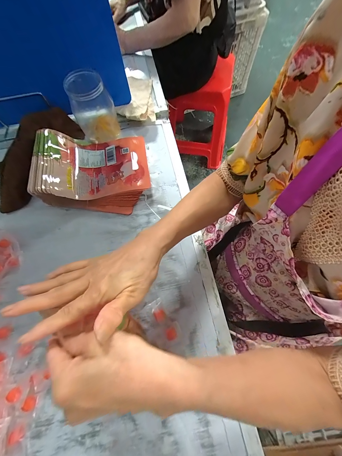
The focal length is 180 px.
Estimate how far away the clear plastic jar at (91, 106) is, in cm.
45.4
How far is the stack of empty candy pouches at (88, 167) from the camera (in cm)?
42.7
